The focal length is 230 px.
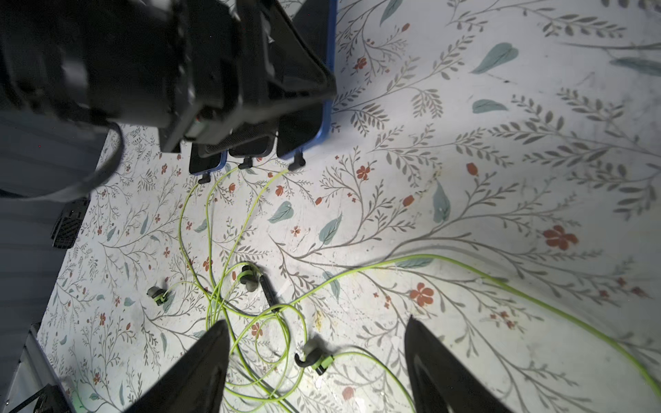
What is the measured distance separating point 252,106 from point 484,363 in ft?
0.647

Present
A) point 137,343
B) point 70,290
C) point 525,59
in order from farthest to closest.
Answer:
1. point 70,290
2. point 137,343
3. point 525,59

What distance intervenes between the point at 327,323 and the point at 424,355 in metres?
0.129

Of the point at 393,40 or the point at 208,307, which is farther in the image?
the point at 208,307

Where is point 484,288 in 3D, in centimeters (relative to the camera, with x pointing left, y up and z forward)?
(-11.1, -5.4, 15.6)

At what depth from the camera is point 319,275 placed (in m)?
0.214

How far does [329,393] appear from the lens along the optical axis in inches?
7.37

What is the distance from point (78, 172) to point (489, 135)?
29.78 inches

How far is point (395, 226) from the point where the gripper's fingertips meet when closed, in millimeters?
119

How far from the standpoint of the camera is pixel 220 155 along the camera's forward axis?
0.306m

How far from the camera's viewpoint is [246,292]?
249 mm

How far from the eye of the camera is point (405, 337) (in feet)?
0.346

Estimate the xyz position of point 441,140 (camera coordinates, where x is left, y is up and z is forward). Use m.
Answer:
(-0.099, 0.048, 0.189)

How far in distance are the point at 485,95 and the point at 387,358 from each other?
0.664 feet

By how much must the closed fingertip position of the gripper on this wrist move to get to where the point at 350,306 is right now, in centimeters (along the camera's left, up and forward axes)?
(-2.5, -3.0, 10.0)

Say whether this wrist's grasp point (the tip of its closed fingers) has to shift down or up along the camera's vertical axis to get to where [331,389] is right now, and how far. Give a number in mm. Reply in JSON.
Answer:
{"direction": "down", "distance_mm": 91}

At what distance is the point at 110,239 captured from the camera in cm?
41.3

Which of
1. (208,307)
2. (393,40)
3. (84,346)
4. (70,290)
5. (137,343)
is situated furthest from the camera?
(70,290)

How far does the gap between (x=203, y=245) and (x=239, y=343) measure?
0.122 meters

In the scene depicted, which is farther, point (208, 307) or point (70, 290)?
point (70, 290)

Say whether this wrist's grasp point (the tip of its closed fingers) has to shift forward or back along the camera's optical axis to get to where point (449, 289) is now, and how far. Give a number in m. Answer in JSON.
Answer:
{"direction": "forward", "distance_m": 0.070}

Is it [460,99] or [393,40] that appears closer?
[460,99]

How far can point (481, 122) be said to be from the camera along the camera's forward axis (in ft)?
0.582

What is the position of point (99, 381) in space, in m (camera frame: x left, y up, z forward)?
(0.320, -0.243, 0.337)

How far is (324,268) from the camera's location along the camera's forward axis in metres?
0.213

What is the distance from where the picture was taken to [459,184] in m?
0.176

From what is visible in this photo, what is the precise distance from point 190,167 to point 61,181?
1.350 ft
